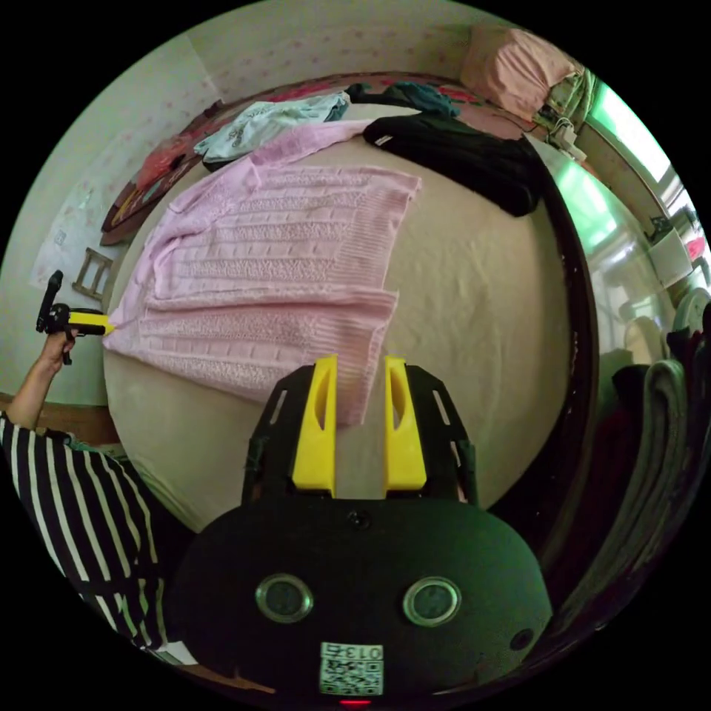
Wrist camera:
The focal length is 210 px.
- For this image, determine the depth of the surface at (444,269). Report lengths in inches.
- Looks like 7 in.
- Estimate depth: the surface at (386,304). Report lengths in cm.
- It's roughly 18 cm from the lens.
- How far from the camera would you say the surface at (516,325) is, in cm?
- I'd say 16 cm.
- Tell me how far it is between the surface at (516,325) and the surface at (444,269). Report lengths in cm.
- It's about 9 cm.
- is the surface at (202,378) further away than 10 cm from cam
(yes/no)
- yes
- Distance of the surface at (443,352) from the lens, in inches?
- The camera is 7 in from the surface at (443,352).
